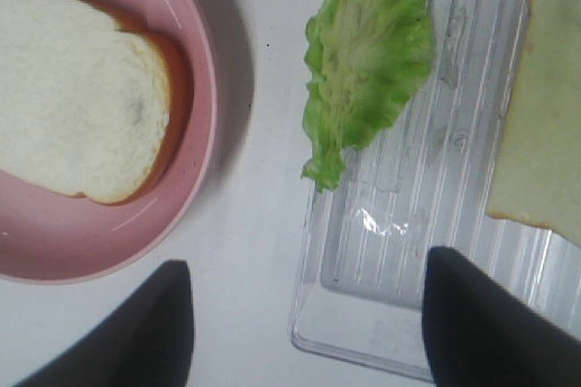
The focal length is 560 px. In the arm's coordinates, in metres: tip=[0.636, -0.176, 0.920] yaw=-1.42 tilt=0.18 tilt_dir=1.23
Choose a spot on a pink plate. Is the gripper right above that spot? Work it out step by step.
Pink plate: pixel (24, 231)
Spot straight below the gripper: (335, 145)
Error right in the picture ~ -0.179 m
Error up in the picture ~ -0.074 m
Picture right, in the arm's axes = (cos(yaw), sin(yaw)) = (cos(-1.42), sin(-1.42)) = (0.150, -0.989)
Picture up, in the arm's axes = (-sin(yaw), cos(yaw)) = (0.989, 0.150)
Move = error right * picture right + error up * picture up = -0.179 * (0.150, -0.989) + (-0.074) * (0.989, 0.150) = (-0.100, 0.166) m
Target = tip + move = (0.636, -0.176) + (-0.100, 0.166) = (0.536, -0.010) m
Length of the move = sqrt((-0.100)**2 + 0.166**2) = 0.194 m
Lined up (within 0.02 m)? 0.194 >= 0.02, so no
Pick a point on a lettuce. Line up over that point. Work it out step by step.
Lettuce: pixel (370, 37)
Spot straight below the gripper: (335, 145)
Error right in the picture ~ 0.012 m
Error up in the picture ~ 0.041 m
Picture right, in the arm's axes = (cos(yaw), sin(yaw)) = (cos(-1.42), sin(-1.42)) = (0.150, -0.989)
Picture up, in the arm's axes = (-sin(yaw), cos(yaw)) = (0.989, 0.150)
Move = error right * picture right + error up * picture up = 0.012 * (0.150, -0.989) + 0.041 * (0.989, 0.150) = (0.042, -0.006) m
Target = tip + move = (0.636, -0.176) + (0.042, -0.006) = (0.678, -0.182) m
Length of the move = sqrt(0.042**2 + (-0.006)**2) = 0.042 m
Already lined up (within 0.02 m)? 0.042 >= 0.02, so no
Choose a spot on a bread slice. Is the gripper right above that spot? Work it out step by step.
Bread slice: pixel (58, 91)
Spot straight below the gripper: (335, 145)
Error right in the picture ~ -0.145 m
Error up in the picture ~ 0.010 m
Picture right, in the arm's axes = (cos(yaw), sin(yaw)) = (cos(-1.42), sin(-1.42)) = (0.150, -0.989)
Picture up, in the arm's axes = (-sin(yaw), cos(yaw)) = (0.989, 0.150)
Move = error right * picture right + error up * picture up = -0.145 * (0.150, -0.989) + 0.010 * (0.989, 0.150) = (-0.012, 0.145) m
Target = tip + move = (0.636, -0.176) + (-0.012, 0.145) = (0.624, -0.031) m
Length of the move = sqrt((-0.012)**2 + 0.145**2) = 0.145 m
Lined up (within 0.02 m)? 0.145 >= 0.02, so no
